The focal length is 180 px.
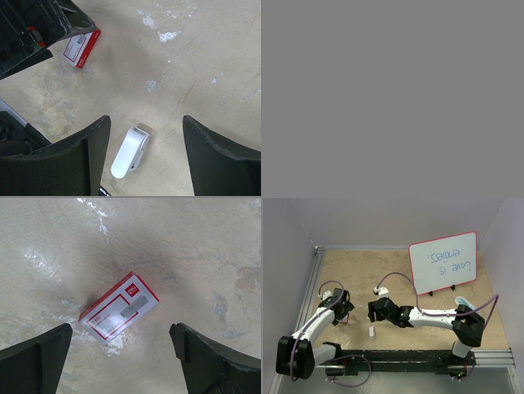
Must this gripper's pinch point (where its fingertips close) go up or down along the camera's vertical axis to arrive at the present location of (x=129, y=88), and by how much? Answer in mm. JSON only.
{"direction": "up", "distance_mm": 31}

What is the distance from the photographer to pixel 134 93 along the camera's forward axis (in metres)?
0.259

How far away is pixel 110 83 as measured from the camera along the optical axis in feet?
0.907

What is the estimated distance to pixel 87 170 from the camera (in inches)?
3.78

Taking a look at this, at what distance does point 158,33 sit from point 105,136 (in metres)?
0.171

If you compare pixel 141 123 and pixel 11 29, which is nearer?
pixel 11 29

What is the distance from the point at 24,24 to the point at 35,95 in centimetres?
20.6

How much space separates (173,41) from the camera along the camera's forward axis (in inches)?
9.24

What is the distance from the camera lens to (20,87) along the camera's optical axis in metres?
0.362

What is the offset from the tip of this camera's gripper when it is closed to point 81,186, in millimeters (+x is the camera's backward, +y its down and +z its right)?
(61, 25, -37)

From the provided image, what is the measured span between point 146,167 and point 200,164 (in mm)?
171

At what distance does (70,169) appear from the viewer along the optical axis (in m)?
0.076

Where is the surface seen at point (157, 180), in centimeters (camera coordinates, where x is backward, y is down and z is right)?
(-24.5, 11.6, 3.9)

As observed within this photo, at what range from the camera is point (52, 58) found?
0.327 metres

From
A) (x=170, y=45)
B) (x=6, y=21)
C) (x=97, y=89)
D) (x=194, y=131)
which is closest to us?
(x=194, y=131)

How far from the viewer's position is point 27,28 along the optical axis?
0.538 ft

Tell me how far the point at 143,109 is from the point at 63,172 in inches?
7.47

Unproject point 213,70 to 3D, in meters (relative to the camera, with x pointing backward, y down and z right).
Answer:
(-0.213, -0.035, 0.105)

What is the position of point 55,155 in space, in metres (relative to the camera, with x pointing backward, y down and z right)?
(-0.070, 0.022, -0.029)

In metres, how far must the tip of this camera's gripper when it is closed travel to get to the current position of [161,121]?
0.099

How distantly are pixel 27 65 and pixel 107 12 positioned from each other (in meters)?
0.138

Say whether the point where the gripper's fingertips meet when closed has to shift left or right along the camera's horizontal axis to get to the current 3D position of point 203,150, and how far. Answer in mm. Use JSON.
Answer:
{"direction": "right", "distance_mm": 25}

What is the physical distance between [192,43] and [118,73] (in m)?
0.114

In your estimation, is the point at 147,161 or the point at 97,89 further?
the point at 97,89

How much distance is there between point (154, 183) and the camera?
247mm

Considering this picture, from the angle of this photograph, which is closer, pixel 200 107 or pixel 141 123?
pixel 200 107

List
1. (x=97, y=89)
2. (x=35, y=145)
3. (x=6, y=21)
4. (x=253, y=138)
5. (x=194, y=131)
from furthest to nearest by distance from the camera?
1. (x=35, y=145)
2. (x=97, y=89)
3. (x=253, y=138)
4. (x=6, y=21)
5. (x=194, y=131)
